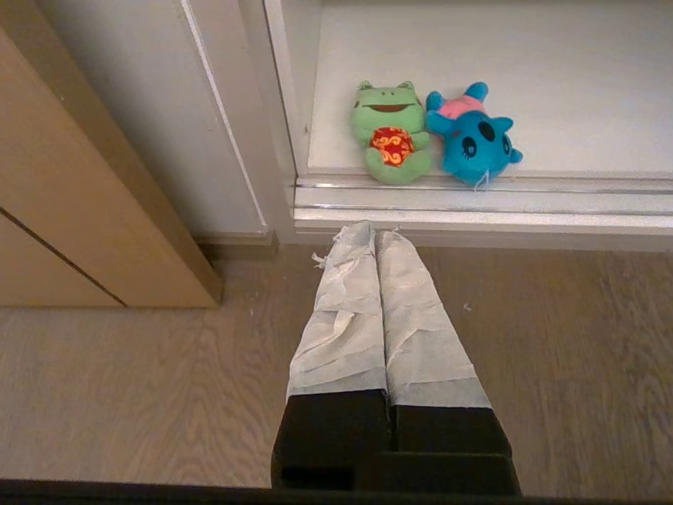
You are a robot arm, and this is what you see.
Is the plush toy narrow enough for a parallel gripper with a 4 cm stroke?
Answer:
no
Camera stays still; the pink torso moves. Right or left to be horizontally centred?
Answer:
left
